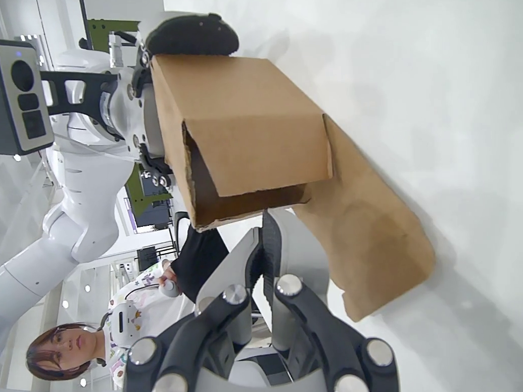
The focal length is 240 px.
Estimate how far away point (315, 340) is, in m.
0.07
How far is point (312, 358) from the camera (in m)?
0.07
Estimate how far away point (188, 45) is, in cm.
13.9
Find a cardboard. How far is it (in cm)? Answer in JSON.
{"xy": [247, 144], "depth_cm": 11.7}
